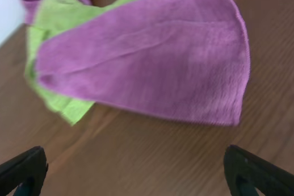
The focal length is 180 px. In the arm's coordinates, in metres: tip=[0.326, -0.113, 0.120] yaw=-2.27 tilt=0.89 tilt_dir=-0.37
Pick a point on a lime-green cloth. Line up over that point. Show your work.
Lime-green cloth: at (39, 36)
Going straight down, the gripper lands at: (175, 166)
Offset right in the picture ≈ -0.227 m
Offset up in the picture ≈ 0.227 m
Picture right, in the arm's axes = (cos(yaw), sin(yaw)) = (cos(-2.27), sin(-2.27)) = (-0.644, -0.765)
Picture up, in the arm's axes = (-sin(yaw), cos(yaw)) = (0.765, -0.644)
Move = offset right * picture right + offset up * picture up = -0.227 * (-0.644, -0.765) + 0.227 * (0.765, -0.644) = (0.320, 0.027) m
Target = tip + move = (0.326, -0.113) + (0.320, 0.027) = (0.646, -0.086) m
Length of the move = sqrt(0.320^2 + 0.027^2) = 0.321 m
Lined up before moving (within 0.02 m)? 0.321 >= 0.02, so no
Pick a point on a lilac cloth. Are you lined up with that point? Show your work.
Lilac cloth: at (156, 60)
Going straight down, the gripper lands at: (175, 166)
Offset right in the picture ≈ -0.013 m
Offset up in the picture ≈ 0.138 m
Picture right, in the arm's axes = (cos(yaw), sin(yaw)) = (cos(-2.27), sin(-2.27)) = (-0.644, -0.765)
Picture up, in the arm's axes = (-sin(yaw), cos(yaw)) = (0.765, -0.644)
Move = offset right * picture right + offset up * picture up = -0.013 * (-0.644, -0.765) + 0.138 * (0.765, -0.644) = (0.114, -0.079) m
Target = tip + move = (0.326, -0.113) + (0.114, -0.079) = (0.440, -0.192) m
Length of the move = sqrt(0.114^2 + (-0.079)^2) = 0.139 m
Lined up (within 0.02 m)? 0.139 >= 0.02, so no
